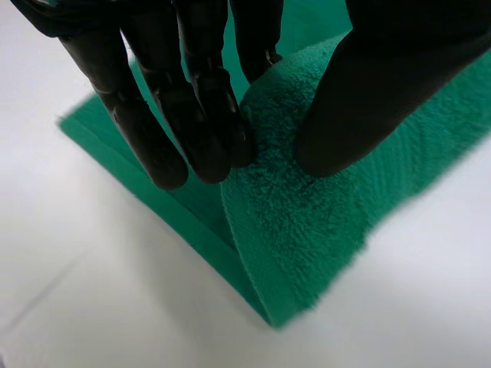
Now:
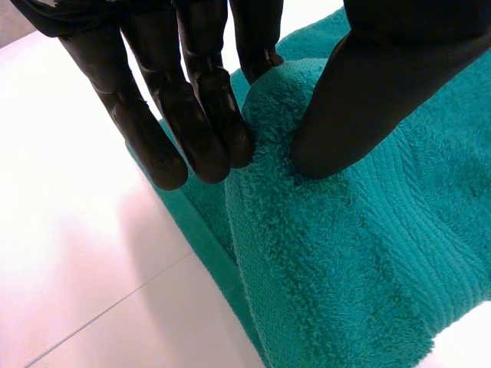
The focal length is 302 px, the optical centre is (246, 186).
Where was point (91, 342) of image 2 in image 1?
[62, 291]
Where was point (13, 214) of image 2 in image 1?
out of view
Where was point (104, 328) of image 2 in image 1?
[72, 278]
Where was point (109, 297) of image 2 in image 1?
[70, 254]
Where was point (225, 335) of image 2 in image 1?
[175, 255]
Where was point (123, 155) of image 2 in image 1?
[57, 136]
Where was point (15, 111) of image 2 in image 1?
out of view
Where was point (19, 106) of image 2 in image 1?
out of view
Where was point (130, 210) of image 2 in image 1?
[74, 181]
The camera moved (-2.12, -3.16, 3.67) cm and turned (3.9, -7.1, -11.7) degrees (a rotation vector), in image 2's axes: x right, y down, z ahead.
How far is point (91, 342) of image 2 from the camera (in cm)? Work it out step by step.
In image 1: (62, 291)
Lens distortion: small
With the camera's turn undone = (62, 291) rotated by (-3.9, 7.1, 11.7) degrees = (88, 272)
Parallax in y = 272 − 342 = -70 px
Pixels from centre = 272 − 186 = 86 px
Depth = (focal length × move down − pixels from centre × move ahead) ÷ parallax = (302 × (-3.16) − 86 × 3.67) ÷ (-70) = (-954.32 − 315.62) ÷ (-70) = -1269.94 ÷ (-70) = 18.1 cm
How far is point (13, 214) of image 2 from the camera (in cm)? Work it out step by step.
In image 1: out of view, so can't triangulate
Depth ≈ 26.0 cm
